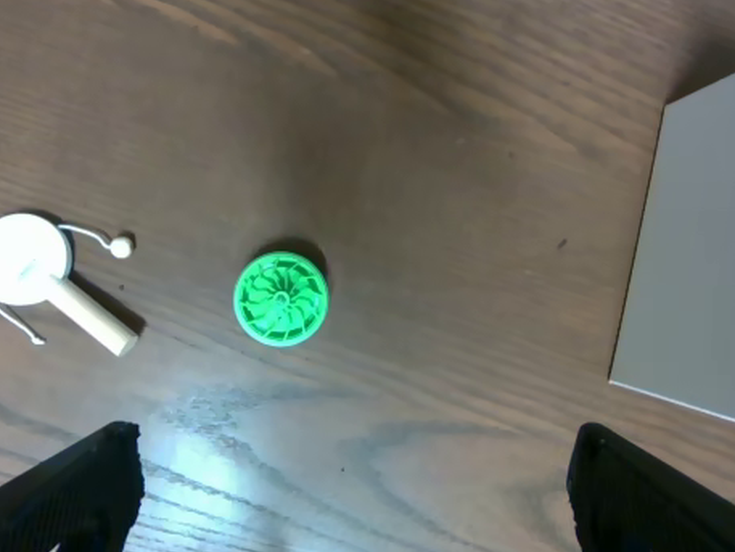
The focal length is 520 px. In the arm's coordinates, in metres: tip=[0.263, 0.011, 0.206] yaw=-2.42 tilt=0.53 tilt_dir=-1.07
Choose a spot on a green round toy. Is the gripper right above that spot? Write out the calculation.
Green round toy: pixel (280, 298)
Where the gripper would land: (298, 343)
Error right in the image ≈ -0.011 m
Error up in the image ≈ 0.027 m
Image right, in the arm's axes = (cos(yaw), sin(yaw)) = (cos(-2.42), sin(-2.42)) = (-0.751, -0.661)
Image up, in the arm's axes = (-sin(yaw), cos(yaw)) = (0.661, -0.751)
Move = error right × image right + error up × image up = -0.011 × (-0.751, -0.661) + 0.027 × (0.661, -0.751) = (0.026, -0.013) m
Target = tip + move = (0.263, 0.011) + (0.026, -0.013) = (0.289, -0.002) m
Distance to move = √(0.026² + (-0.013)²) = 0.029 m
Lined up (within 0.02 m)? 0.029 ≥ 0.02, so no
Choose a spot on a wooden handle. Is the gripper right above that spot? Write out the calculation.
Wooden handle: pixel (94, 317)
Where the gripper would land: (298, 343)
Error right in the image ≈ -0.112 m
Error up in the image ≈ 0.015 m
Image right, in the arm's axes = (cos(yaw), sin(yaw)) = (cos(-2.42), sin(-2.42)) = (-0.751, -0.661)
Image up, in the arm's axes = (-sin(yaw), cos(yaw)) = (0.661, -0.751)
Move = error right × image right + error up × image up = -0.112 × (-0.751, -0.661) + 0.015 × (0.661, -0.751) = (0.094, 0.063) m
Target = tip + move = (0.263, 0.011) + (0.094, 0.063) = (0.357, 0.074) m
Distance to move = √(0.094² + 0.063²) = 0.113 m
Lined up (within 0.02 m)? 0.113 ≥ 0.02, so no
